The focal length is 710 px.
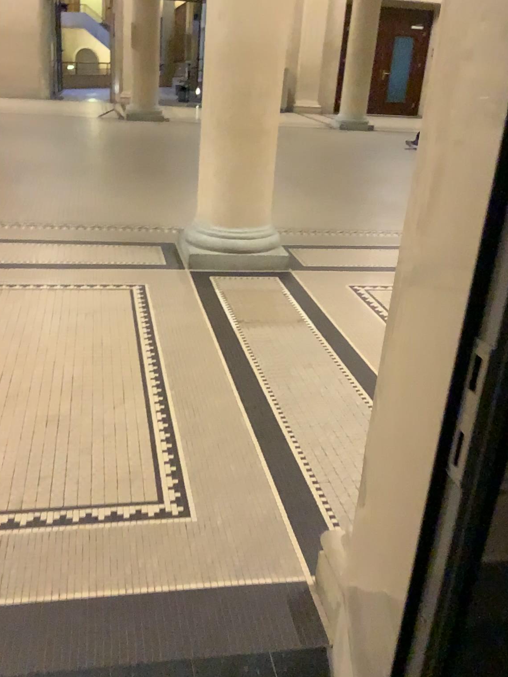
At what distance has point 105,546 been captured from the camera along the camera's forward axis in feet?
6.93

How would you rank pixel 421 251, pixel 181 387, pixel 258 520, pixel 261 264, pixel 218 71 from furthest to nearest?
1. pixel 261 264
2. pixel 218 71
3. pixel 181 387
4. pixel 258 520
5. pixel 421 251

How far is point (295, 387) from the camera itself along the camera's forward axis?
10.7 feet

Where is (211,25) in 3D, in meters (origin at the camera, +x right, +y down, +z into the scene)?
(-0.27, -1.98, 4.49)

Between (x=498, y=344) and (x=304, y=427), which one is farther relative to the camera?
(x=304, y=427)

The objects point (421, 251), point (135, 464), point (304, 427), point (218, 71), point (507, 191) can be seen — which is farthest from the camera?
point (218, 71)

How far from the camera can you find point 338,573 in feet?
6.23

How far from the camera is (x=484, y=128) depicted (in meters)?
0.86

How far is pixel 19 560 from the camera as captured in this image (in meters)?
2.02

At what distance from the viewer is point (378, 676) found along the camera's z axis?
125cm

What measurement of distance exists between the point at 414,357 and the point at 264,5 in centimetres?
387

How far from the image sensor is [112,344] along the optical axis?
3.56 meters

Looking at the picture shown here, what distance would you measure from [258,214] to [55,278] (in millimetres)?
1453

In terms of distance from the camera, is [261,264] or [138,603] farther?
[261,264]

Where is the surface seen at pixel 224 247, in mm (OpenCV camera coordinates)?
(-203, -636, 4967)

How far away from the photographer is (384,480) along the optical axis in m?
1.36

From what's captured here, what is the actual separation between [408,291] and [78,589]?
4.21 ft

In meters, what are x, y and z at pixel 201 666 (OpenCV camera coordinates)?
(-0.13, 0.81, 1.73)

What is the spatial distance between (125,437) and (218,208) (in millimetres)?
2495

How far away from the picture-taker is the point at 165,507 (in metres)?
2.33

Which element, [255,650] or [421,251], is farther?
[255,650]

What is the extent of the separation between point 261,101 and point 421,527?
4.10 meters

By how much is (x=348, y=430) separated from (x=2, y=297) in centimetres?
228
